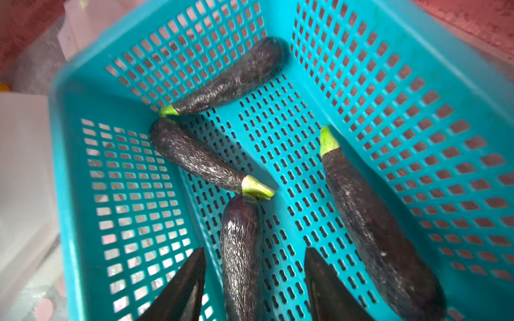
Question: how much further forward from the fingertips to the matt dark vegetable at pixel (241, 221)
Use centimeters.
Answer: 6.5 centimeters

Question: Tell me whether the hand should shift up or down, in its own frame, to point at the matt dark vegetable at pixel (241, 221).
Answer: down

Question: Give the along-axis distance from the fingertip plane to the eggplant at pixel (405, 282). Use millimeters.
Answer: 15 millimeters

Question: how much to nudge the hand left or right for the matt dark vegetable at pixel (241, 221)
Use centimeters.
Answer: left by 1.2 centimeters

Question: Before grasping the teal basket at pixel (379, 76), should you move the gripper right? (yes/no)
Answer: yes

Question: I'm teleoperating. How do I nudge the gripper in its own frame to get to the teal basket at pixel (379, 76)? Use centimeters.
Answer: right by 9.3 centimeters, up by 7.8 centimeters, forward by 8.5 centimeters

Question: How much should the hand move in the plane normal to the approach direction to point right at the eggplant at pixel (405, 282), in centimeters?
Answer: right by 10.6 centimeters, down by 4.3 centimeters

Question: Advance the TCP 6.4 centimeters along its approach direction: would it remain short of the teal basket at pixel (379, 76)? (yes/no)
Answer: yes

